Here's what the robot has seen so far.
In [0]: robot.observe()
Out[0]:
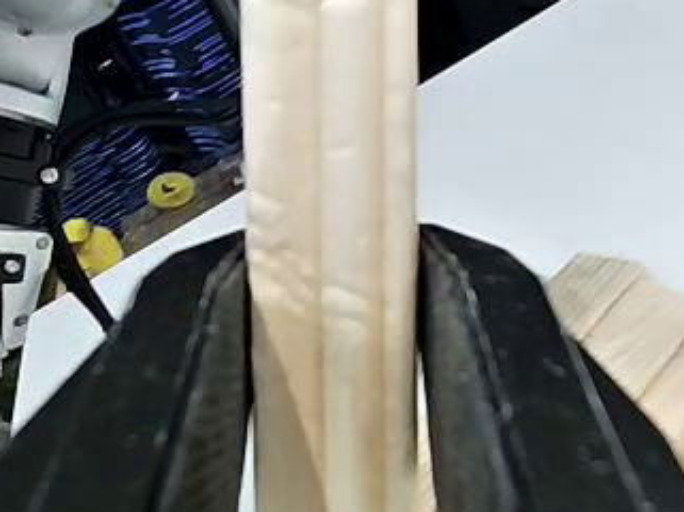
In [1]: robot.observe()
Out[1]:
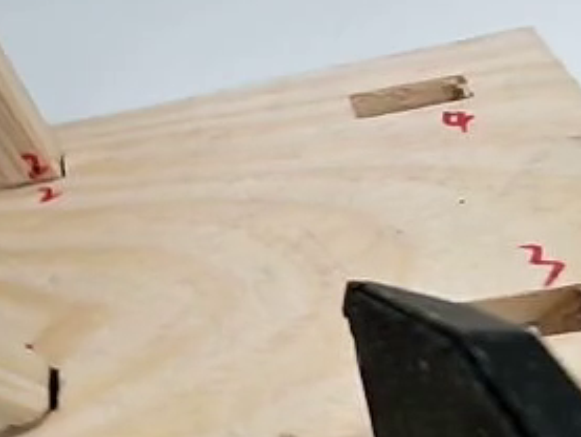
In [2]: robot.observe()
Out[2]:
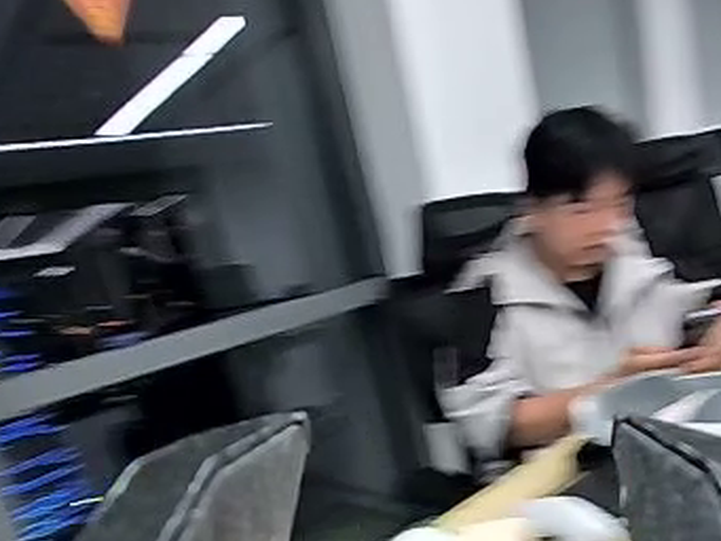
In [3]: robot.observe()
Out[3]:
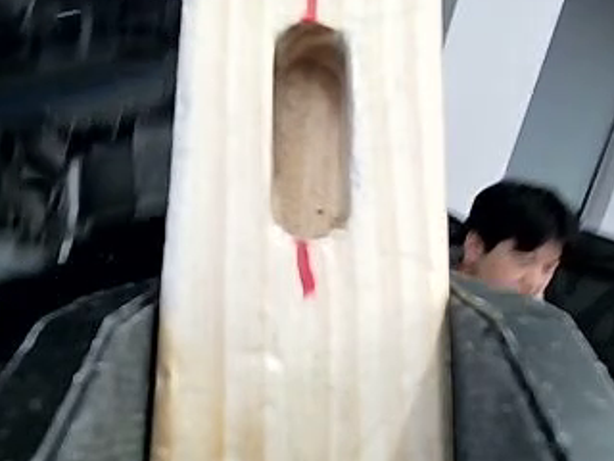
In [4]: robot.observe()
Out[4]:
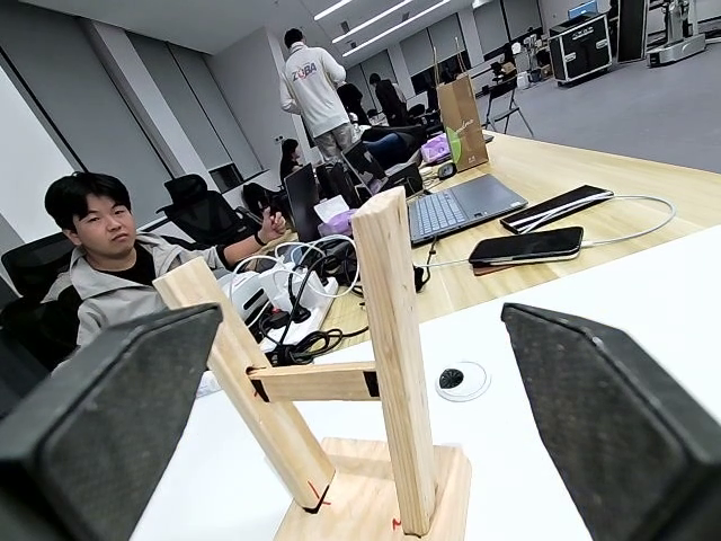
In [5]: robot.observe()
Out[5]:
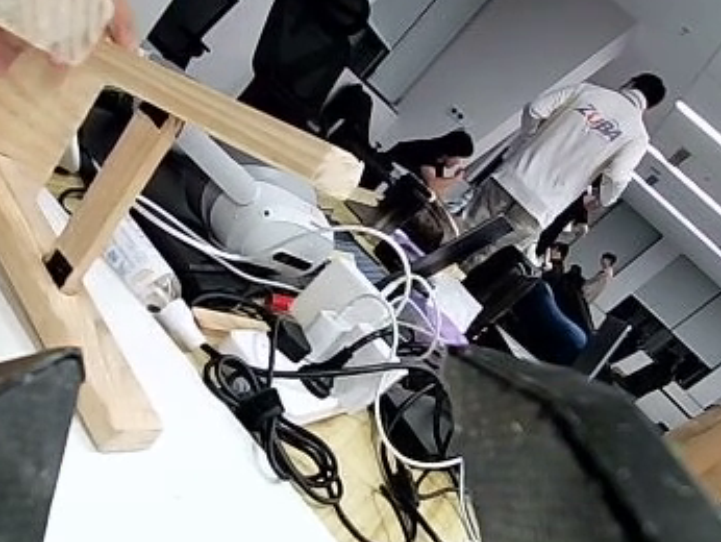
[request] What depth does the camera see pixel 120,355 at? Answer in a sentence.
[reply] Along the camera's viewing axis, pixel 120,355 is 348 millimetres out.
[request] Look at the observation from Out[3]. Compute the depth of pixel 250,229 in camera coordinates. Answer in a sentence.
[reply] The distance from the camera to pixel 250,229 comes out to 81 millimetres.
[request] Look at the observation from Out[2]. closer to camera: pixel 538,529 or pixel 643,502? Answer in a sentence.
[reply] When pixel 538,529 and pixel 643,502 are compared by distance to the camera, the closer is pixel 643,502.
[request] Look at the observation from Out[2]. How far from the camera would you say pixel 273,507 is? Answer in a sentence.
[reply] Looking through the camera, pixel 273,507 is about 88 millimetres away.
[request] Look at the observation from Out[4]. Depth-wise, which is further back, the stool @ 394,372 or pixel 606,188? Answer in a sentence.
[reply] Seen from the camera, of the stool @ 394,372 and pixel 606,188 the further one is pixel 606,188.
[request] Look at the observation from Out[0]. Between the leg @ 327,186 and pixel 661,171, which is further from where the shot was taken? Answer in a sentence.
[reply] Between pixel 661,171 and the leg @ 327,186, the object deeper in the scene is pixel 661,171.
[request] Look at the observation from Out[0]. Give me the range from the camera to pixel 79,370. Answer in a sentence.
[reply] Pixel 79,370 sits 66 millimetres from the camera.
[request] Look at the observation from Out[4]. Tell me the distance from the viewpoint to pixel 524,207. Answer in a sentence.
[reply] Seen from the camera, pixel 524,207 lies at a depth of 687 millimetres.
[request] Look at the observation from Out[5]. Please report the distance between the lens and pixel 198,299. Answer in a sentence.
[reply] The distance from the camera to pixel 198,299 comes out to 527 millimetres.
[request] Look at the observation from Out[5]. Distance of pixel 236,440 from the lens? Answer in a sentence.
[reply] Measured from the camera, pixel 236,440 is 416 millimetres away.
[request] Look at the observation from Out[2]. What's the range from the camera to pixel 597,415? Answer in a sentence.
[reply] By my estimate, pixel 597,415 is 684 millimetres from the camera.
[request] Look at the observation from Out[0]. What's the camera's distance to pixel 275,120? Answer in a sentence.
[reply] The distance from the camera to pixel 275,120 is 79 millimetres.
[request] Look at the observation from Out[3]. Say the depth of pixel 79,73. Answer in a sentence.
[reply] The picture puts pixel 79,73 at a depth of 130 millimetres.
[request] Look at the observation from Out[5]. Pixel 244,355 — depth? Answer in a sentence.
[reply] From the lens, pixel 244,355 is about 486 millimetres away.
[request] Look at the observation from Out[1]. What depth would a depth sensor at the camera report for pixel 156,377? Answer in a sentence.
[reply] From where the picture was taken, pixel 156,377 is about 160 millimetres away.
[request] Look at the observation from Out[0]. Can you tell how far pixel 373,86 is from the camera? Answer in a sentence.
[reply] Pixel 373,86 is at a depth of 78 millimetres.
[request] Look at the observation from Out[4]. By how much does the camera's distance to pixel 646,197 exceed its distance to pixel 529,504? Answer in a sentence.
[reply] Along the optical axis, pixel 646,197 is offset behind pixel 529,504 by 293 millimetres.
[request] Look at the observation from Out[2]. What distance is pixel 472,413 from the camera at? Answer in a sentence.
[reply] The picture puts pixel 472,413 at a depth of 1066 millimetres.
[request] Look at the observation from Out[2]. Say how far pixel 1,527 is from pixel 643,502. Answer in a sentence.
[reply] Measured in 3D, the distance from pixel 1,527 to pixel 643,502 is 1473 millimetres.
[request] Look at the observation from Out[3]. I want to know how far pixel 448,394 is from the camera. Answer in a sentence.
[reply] The distance from the camera to pixel 448,394 comes out to 80 millimetres.
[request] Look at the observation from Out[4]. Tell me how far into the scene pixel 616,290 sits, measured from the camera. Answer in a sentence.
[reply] Pixel 616,290 is at a depth of 382 millimetres.
